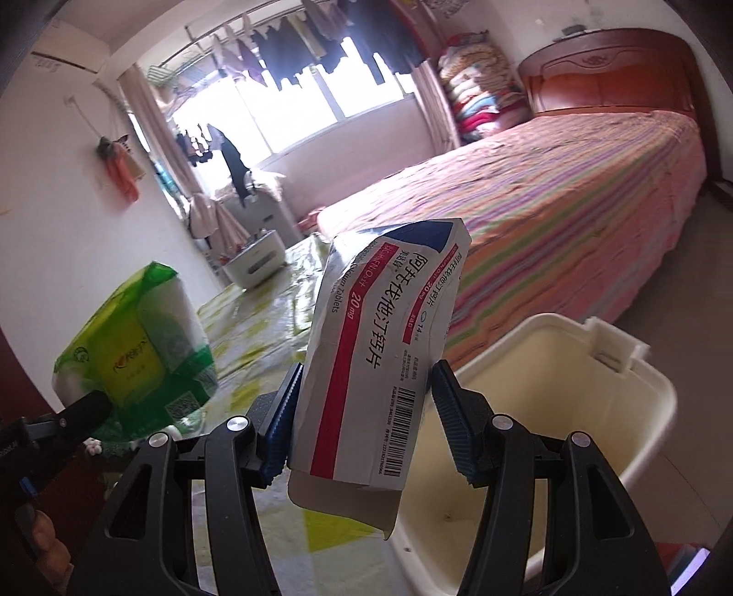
If you measured straight from the point at (359, 301) to the medicine box at (380, 362) with a ruler, what would you get? Measure in millimeters. 23
Is the medicine box at (380, 362) nearer than 200 mm to the camera or not? yes
What's farther from the viewpoint: the point at (316, 86) or the bin at (564, 381)? point at (316, 86)
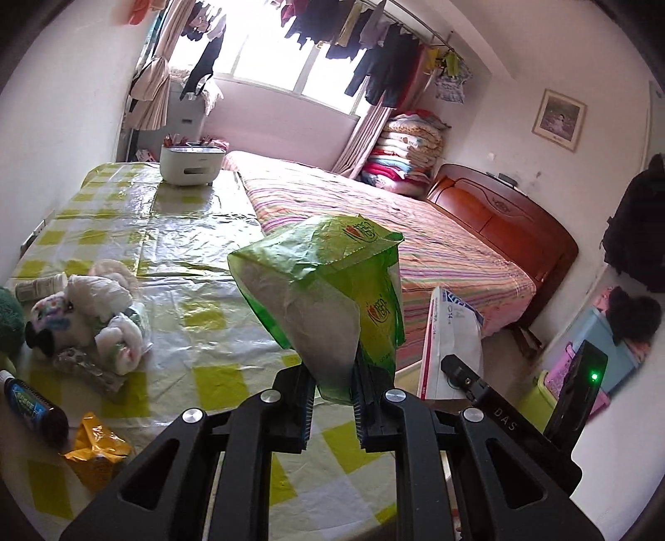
If you measured straight from the green bag at (328, 287) to the table at (208, 233) with a ruler, what would you get? Measure in millimeters. 478
Is the table at (208, 233) nearer than 250 mm to the camera or not? no
What's farther from the viewpoint: the point at (175, 204) or the green bag at (328, 287)? point at (175, 204)
